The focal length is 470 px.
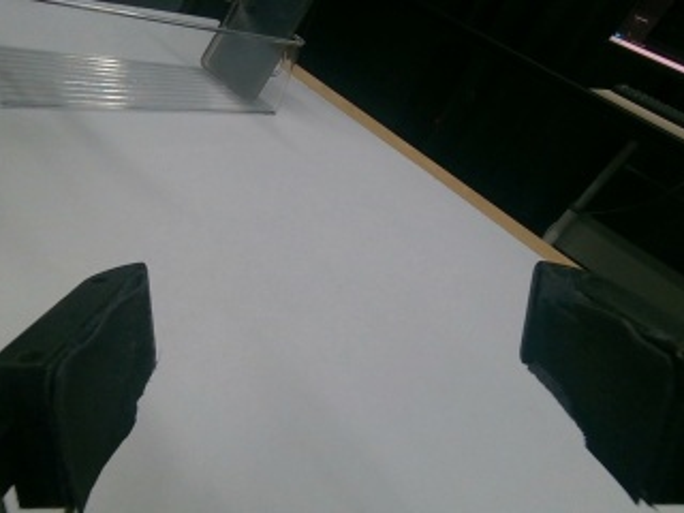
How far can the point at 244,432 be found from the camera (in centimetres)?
18.9

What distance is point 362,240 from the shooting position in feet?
1.129

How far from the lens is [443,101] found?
5.107 ft

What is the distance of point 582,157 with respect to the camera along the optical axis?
5.315 ft

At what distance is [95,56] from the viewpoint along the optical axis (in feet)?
1.030

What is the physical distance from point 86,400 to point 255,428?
137mm

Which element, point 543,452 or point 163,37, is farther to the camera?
point 163,37

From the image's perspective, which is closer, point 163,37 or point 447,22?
point 163,37

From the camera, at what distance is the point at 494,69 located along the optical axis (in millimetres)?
1517

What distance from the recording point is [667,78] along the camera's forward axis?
4.655 ft

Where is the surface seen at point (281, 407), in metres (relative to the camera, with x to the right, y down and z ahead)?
(-0.027, 0.067, 0.206)

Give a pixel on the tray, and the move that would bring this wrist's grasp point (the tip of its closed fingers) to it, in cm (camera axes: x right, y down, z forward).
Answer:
(125,73), offset (-16.4, -14.7, 22.8)

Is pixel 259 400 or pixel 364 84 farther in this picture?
pixel 364 84

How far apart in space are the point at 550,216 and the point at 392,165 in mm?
1427

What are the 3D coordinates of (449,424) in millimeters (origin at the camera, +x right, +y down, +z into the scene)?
(54, 85, 242)

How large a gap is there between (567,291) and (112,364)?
0.080m

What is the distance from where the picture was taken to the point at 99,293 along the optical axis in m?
0.077

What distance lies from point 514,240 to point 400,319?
0.218 metres
